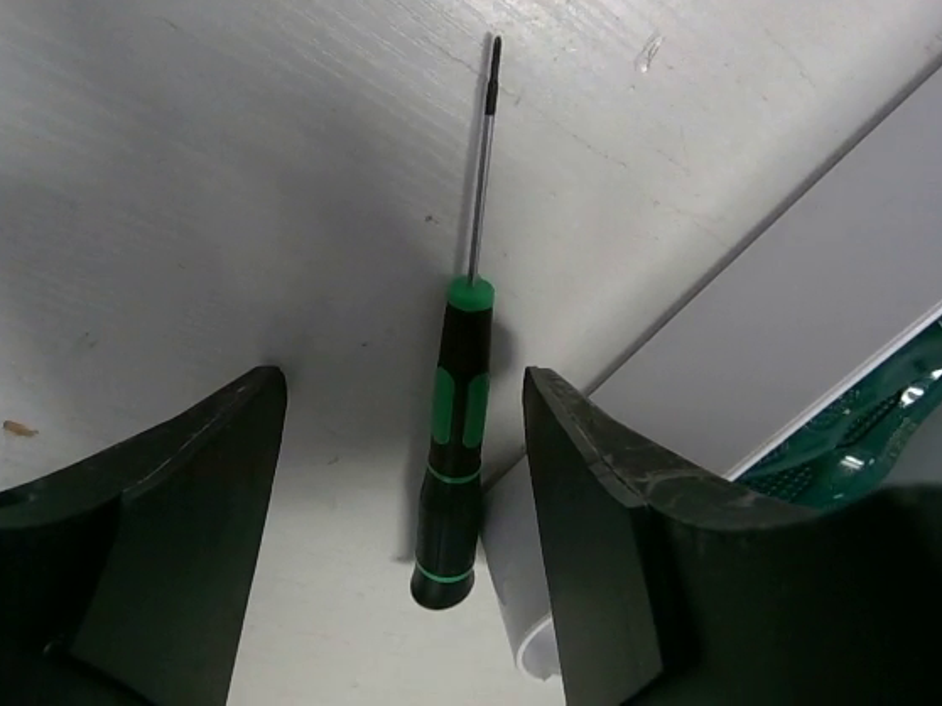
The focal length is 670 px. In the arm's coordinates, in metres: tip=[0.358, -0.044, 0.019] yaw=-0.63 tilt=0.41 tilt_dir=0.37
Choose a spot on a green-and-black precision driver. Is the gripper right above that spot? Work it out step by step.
Green-and-black precision driver: pixel (449, 507)
Going straight down, the gripper lands at: (396, 367)
Error right in the image ≈ 0.010 m
Error up in the image ≈ -0.037 m
Image right, in the arm's axes = (cos(yaw), sin(yaw)) = (cos(-0.63), sin(-0.63)) = (0.808, -0.589)
Image up, in the arm's axes = (-sin(yaw), cos(yaw)) = (0.589, 0.808)
Move = error right * image right + error up * image up = 0.010 * (0.808, -0.589) + (-0.037) * (0.589, 0.808) = (-0.014, -0.036) m
Goal = tip + move = (0.358, -0.044) + (-0.014, -0.036) = (0.344, -0.080) m
Length of the move = sqrt((-0.014)^2 + (-0.036)^2) = 0.039 m
Lined up (within 0.02 m)? 0.039 >= 0.02, so no
